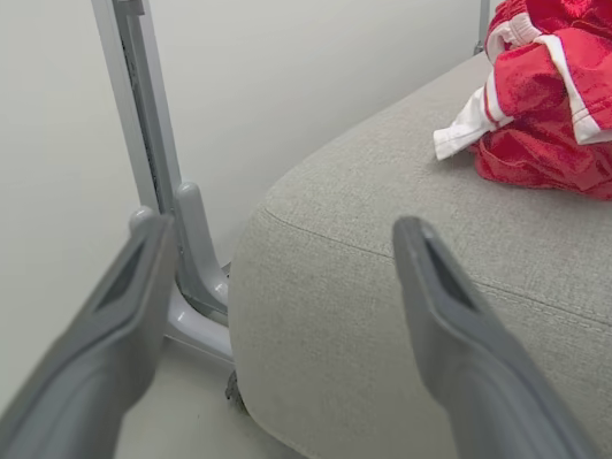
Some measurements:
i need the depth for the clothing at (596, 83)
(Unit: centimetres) 33.0 centimeters
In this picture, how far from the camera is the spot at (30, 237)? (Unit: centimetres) 59.8 centimeters
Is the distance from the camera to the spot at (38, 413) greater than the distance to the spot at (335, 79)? No
